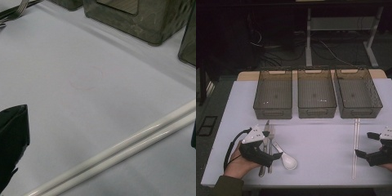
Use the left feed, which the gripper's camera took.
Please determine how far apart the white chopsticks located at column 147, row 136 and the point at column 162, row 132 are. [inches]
0.5 in
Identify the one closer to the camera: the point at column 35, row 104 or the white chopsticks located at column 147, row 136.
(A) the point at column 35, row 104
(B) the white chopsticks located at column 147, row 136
B
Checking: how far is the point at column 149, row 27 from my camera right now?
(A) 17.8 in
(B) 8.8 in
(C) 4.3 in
B
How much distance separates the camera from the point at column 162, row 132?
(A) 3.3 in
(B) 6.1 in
B
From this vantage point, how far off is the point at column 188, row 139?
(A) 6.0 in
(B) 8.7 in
A
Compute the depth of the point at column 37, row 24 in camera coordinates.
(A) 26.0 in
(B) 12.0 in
B
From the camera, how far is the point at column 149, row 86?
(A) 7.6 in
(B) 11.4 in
A
